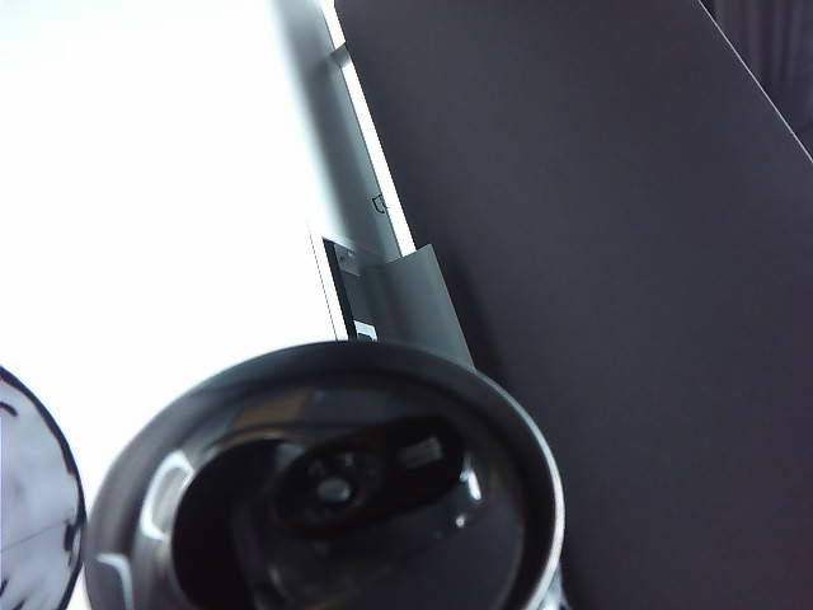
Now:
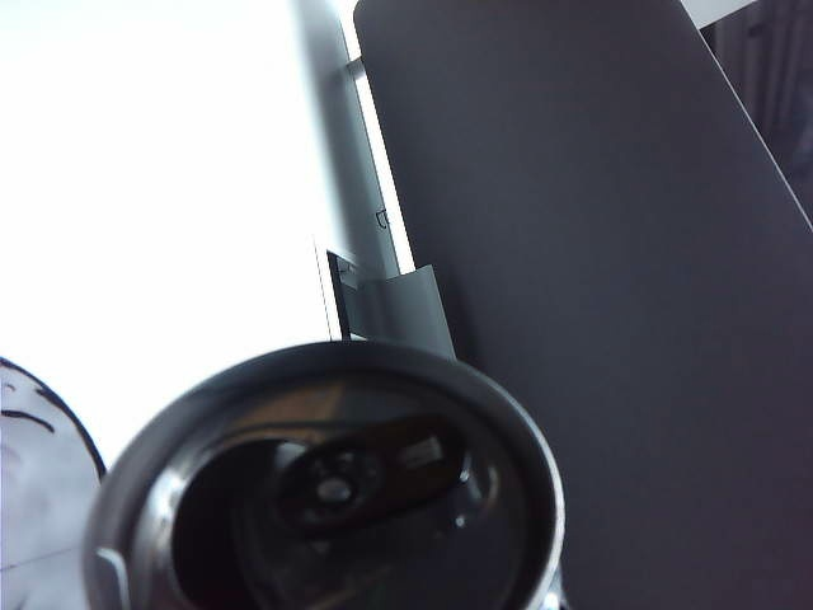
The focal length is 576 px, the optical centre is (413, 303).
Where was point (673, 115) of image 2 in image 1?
[664, 67]
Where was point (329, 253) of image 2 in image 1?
[326, 241]
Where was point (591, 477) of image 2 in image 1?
[608, 442]
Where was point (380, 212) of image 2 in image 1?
[377, 198]
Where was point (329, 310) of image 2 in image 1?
[330, 298]
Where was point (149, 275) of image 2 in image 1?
[138, 272]
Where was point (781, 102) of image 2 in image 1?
[788, 54]
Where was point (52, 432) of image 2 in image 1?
[15, 415]
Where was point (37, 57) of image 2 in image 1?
[8, 67]
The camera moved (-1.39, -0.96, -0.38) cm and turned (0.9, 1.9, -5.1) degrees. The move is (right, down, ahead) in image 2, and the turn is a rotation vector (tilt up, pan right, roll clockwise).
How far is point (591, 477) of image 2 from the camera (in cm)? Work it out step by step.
In image 1: (608, 442)
Lens distortion: small
Corrected for the turn = (608, 442) rotated by (-0.9, -1.9, 5.1) degrees = (574, 466)
Shift in x = 574 - 591 = -17 px
Pixels from centre = 574 - 413 = 161 px
Depth = (focal length * move right - pixels from centre * move ahead) / shift = (576 * (-1.39) - 161 * (-0.38)) / (-17) = (-800.64 - (-61.18)) / (-17) = -739.46 / (-17) = 43.5 cm
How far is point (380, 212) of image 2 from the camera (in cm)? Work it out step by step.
In image 1: (377, 198)
Lens distortion: small
Corrected for the turn = (377, 198) rotated by (-0.9, -1.9, 5.1) degrees = (367, 203)
Shift in x = 367 - 380 = -13 px
Pixels from centre = 367 - 413 = -46 px
Depth = (focal length * move right - pixels from centre * move ahead) / shift = (576 * (-1.39) - (-46) * (-0.38)) / (-13) = (-800.64 - 17.48) / (-13) = -818.12 / (-13) = 62.9 cm
